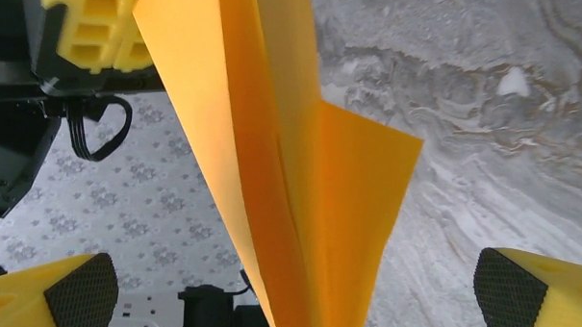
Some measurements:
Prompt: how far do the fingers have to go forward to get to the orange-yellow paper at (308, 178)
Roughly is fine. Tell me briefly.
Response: 2 centimeters forward.

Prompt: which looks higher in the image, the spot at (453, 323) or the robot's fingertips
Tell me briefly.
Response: In the image, the robot's fingertips appear higher than the spot at (453, 323).

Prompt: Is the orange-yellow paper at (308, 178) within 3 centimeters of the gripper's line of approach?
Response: Yep.

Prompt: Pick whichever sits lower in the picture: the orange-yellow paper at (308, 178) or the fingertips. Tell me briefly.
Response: In the picture, the fingertips appear lower than the orange-yellow paper at (308, 178).

